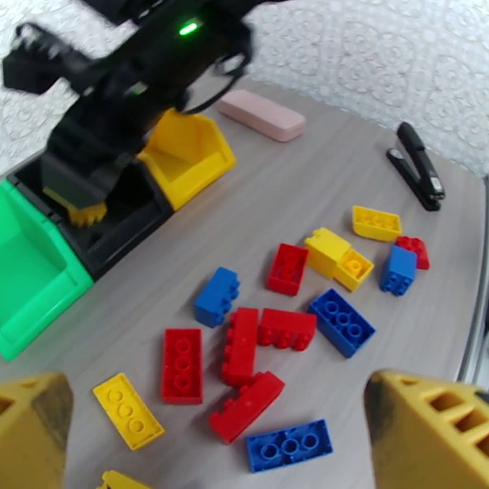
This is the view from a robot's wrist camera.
Is the yellow brick located at <129, 410> closer to the image's right edge than to its left edge?
no

If the yellow brick located at <129, 410> drifted to the left in the image and the blue brick located at <289, 445> didn't move, would the two get closer horizontally?
no

